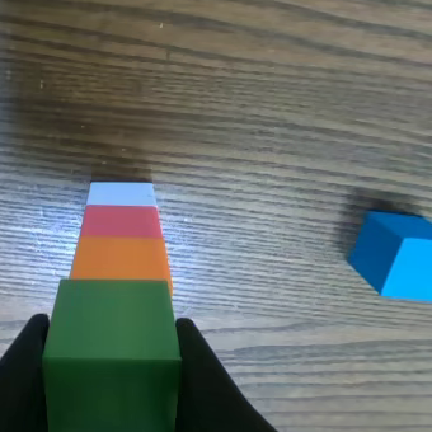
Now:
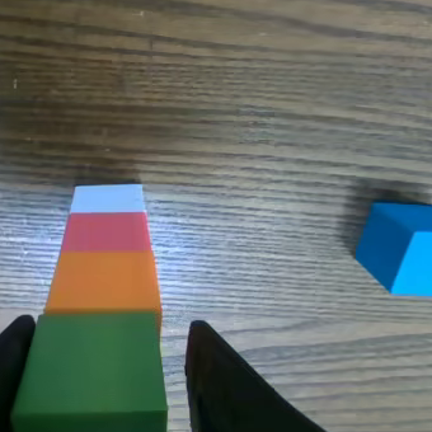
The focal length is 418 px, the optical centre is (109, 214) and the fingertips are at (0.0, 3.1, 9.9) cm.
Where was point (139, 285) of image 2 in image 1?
[153, 266]
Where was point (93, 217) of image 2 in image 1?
[109, 209]
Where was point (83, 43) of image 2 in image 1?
[106, 50]
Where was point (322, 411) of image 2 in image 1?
[313, 412]
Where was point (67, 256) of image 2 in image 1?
[86, 239]
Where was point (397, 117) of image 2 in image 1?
[391, 132]
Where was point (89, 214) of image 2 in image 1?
[105, 206]
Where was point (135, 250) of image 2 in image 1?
[148, 237]
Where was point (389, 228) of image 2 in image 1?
[381, 235]
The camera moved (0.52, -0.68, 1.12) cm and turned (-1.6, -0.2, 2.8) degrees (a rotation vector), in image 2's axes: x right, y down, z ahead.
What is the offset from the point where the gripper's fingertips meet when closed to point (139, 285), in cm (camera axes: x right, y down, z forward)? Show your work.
Same point in image 1: (153, 266)
Lens distortion: small
Corrected for the turn = (153, 266) rotated by (1.6, 0.2, -2.8) degrees = (157, 252)
Shift in y = 252 - 285 = -33 px
Pixels from centre = 252 - 214 = 38 px
Depth = (focal length * move down - pixels from centre * move ahead) / shift = (418 * (-0.68) - 38 * 1.12) / (-33) = (-284.24 - 42.56) / (-33) = -326.8 / (-33) = 9.9 cm
Right of the camera = (x - centre x) * depth / focal length = (139 - 109) * 9.9 / 418 = 0.7 cm
Down from the camera = (y - centre y) * depth / focal length = (285 - 214) * 9.9 / 418 = 1.7 cm
From the fingertips = (right, down, depth) - fingertips = (0.7, 1.7, 9.9) - (0.0, 3.1, 9.9) = (0.7, -1.4, 0.0) cm
Between the fingers? maybe
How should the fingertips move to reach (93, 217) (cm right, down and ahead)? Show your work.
Same point in image 1: (109, 209)
Lens distortion: small
Corrected for the turn = (109, 209) rotated by (1.6, 0.2, -2.8) degrees = (110, 197)
Shift in y = 197 - 217 = -20 px
Pixels from centre = 197 - 214 = -17 px
Depth = (focal length * move down - pixels from centre * move ahead) / shift = (418 * (-0.68) - (-17) * 1.12) / (-20) = (-284.24 - (-19.04)) / (-20) = -265.2 / (-20) = 13.3 cm
Right of the camera = (x - centre x) * depth / focal length = (93 - 109) * 13.3 / 418 = -0.5 cm
Down from the camera = (y - centre y) * depth / focal length = (217 - 214) * 13.3 / 418 = 0.1 cm
From the fingertips = (right, down, depth) - fingertips = (-0.5, 0.1, 13.3) - (0.0, 3.1, 9.9) = (-0.5, -3.0, 3.4) cm
Between the fingers? no
